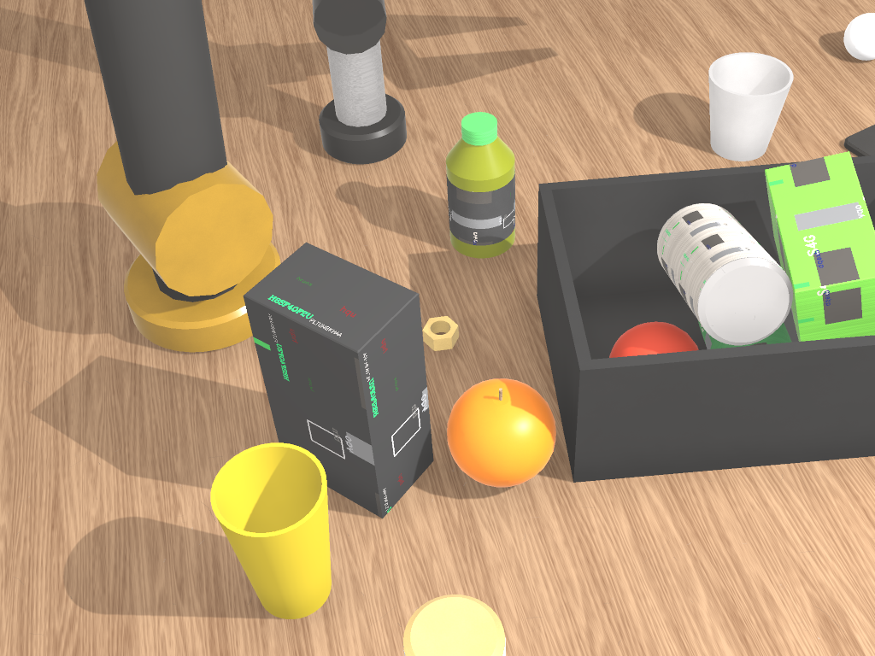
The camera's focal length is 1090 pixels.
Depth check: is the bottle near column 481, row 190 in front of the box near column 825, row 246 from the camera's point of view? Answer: nope
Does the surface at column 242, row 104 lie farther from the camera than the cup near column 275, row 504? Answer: yep
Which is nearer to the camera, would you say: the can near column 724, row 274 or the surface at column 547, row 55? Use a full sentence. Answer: From the camera's viewpoint, the closer of the can near column 724, row 274 and the surface at column 547, row 55 is the can near column 724, row 274.
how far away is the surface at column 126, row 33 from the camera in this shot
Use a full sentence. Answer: The picture puts the surface at column 126, row 33 at a depth of 73 cm.
